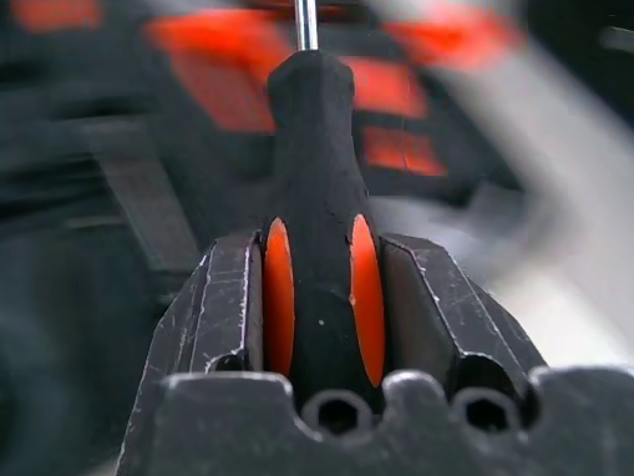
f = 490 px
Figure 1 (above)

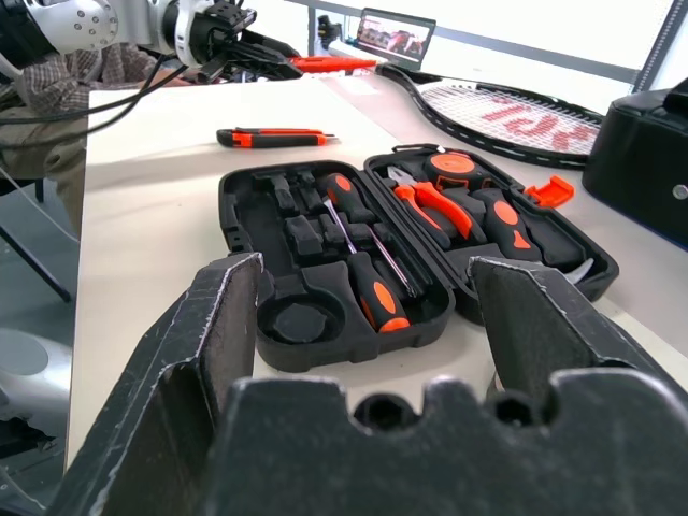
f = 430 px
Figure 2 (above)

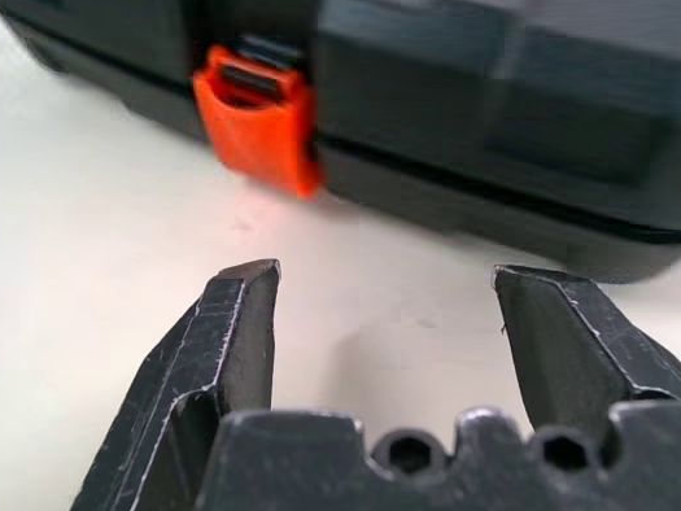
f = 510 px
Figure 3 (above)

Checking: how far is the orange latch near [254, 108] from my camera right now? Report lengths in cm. About 12.2cm.
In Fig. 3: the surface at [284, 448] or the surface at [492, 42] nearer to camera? The surface at [284, 448].
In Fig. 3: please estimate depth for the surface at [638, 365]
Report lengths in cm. About 6.4cm.
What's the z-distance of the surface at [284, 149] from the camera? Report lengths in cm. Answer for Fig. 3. About 12.3cm.
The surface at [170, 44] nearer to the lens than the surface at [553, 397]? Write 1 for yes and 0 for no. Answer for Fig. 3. 0
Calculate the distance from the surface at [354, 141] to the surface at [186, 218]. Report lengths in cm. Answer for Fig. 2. About 26.7cm.
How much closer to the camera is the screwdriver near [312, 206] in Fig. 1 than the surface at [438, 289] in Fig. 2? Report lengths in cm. 21.0cm.
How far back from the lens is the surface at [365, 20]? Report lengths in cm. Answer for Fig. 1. About 26.5cm.
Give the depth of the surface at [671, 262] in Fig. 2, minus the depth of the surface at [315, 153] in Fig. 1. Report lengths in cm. 28.6cm.
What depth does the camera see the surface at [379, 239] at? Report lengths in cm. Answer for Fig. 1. About 9.7cm.
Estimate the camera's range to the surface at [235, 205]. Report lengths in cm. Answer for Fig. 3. About 14.5cm.
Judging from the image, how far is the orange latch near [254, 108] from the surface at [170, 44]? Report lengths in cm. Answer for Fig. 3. About 2.6cm.
